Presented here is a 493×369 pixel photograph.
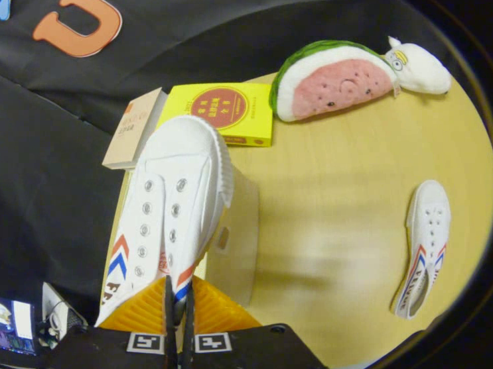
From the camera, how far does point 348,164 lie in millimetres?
376

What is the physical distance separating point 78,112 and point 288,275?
95.8 centimetres

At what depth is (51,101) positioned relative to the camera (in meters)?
0.529

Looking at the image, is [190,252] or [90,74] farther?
[90,74]

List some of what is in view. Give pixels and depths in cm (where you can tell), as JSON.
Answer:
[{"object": "yellow book", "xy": [241, 114], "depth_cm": 43.8}, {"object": "tan book", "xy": [134, 129], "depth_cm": 47.8}, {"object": "white plush toy", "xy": [417, 69]}, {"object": "white canvas shoe", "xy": [171, 205], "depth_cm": 12.8}, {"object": "cream storage box", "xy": [238, 245], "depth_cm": 29.5}, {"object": "wooden table", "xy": [337, 205], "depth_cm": 35.5}]

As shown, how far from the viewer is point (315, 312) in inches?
10.93

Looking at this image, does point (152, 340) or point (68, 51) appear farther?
point (68, 51)

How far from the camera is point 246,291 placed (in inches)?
12.40

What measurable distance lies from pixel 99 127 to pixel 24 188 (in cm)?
45.2

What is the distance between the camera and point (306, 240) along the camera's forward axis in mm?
349

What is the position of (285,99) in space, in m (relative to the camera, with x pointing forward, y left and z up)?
(0.395, -0.088, 0.192)

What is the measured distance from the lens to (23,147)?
45.8 centimetres

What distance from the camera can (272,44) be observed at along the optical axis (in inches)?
19.08

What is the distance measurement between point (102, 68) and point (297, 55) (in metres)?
0.600

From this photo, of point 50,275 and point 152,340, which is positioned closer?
point 152,340

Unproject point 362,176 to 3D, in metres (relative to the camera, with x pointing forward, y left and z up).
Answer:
(0.354, -0.221, 0.016)

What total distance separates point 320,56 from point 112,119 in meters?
0.794

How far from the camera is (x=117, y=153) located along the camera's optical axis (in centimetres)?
47.2
